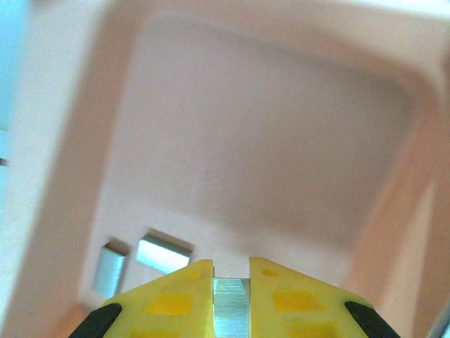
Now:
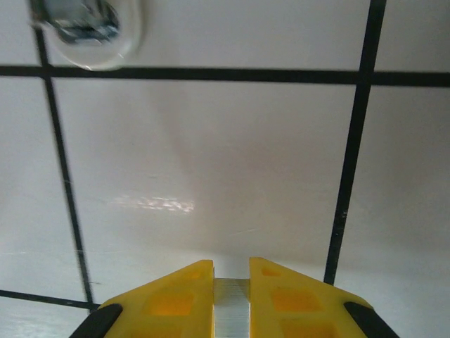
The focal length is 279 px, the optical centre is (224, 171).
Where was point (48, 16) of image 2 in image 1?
out of view
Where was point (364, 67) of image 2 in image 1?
out of view
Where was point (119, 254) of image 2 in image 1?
out of view
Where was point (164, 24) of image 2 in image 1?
out of view
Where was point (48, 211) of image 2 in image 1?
out of view
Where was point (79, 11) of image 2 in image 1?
out of view
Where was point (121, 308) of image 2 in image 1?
on the gripper
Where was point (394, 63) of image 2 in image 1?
out of view
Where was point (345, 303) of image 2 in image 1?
on the gripper
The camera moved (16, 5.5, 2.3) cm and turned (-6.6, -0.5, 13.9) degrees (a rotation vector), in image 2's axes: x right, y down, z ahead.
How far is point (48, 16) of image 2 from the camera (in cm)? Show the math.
Match in image 1: out of view, so can't triangulate
Depth by eye ~ 6.9 cm
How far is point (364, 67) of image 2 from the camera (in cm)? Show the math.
Match in image 1: out of view, so can't triangulate
Depth by eye ~ 7.7 cm
